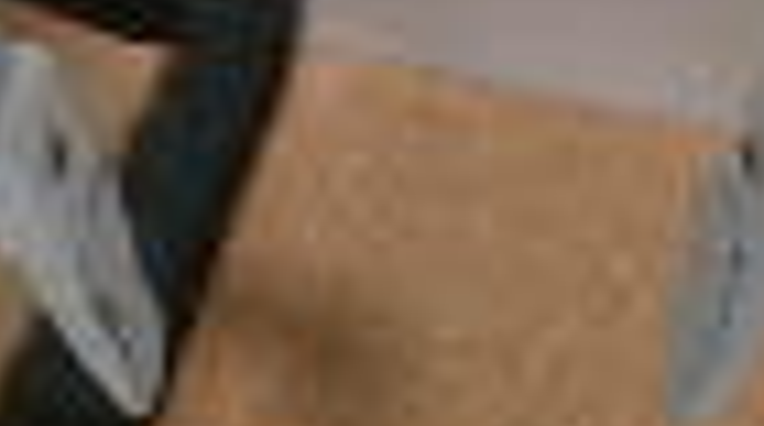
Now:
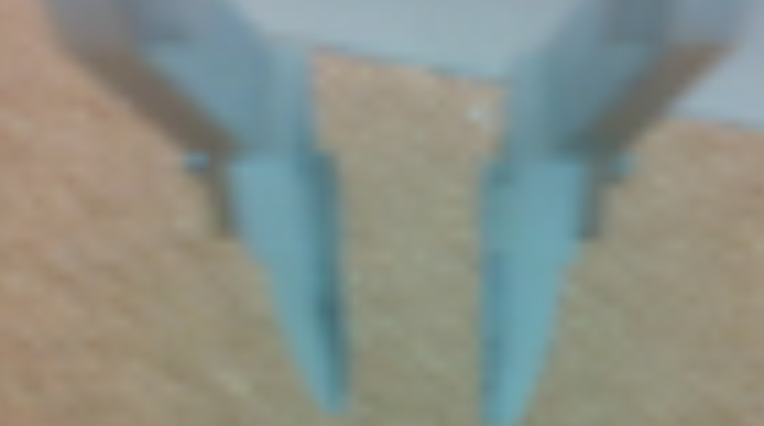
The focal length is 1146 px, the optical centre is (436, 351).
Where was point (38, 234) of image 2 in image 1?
out of view
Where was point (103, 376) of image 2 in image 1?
out of view
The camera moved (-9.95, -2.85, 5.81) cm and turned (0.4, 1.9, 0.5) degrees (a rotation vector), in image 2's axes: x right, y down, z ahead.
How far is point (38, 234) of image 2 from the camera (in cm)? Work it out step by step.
Match in image 1: out of view, so can't triangulate
Depth ~ 39.3 cm
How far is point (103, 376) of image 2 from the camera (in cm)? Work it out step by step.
Match in image 1: out of view, so can't triangulate
Depth ~ 36.2 cm
